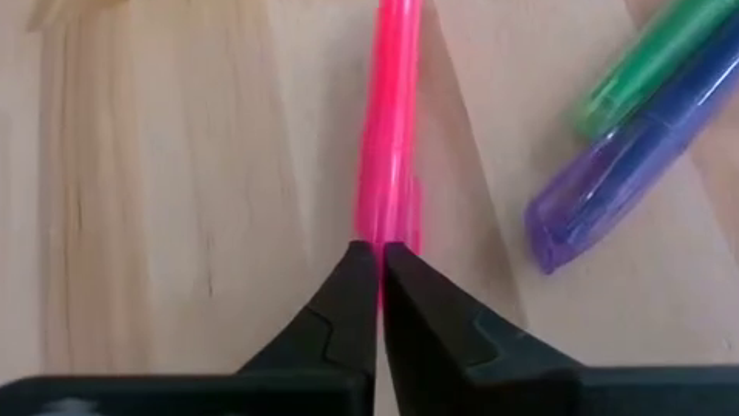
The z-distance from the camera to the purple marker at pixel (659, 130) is 10.8 cm.
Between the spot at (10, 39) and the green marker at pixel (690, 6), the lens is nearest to the green marker at pixel (690, 6).
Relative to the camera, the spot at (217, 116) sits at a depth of 13.7 cm.
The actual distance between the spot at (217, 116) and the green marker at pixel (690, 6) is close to 11.8 cm.
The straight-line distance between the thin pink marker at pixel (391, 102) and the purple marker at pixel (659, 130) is 5.6 cm.
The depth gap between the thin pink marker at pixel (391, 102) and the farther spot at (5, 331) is 2.1 cm.
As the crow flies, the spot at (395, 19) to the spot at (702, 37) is 6.9 cm.
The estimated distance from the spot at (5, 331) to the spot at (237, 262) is 7.2 cm.
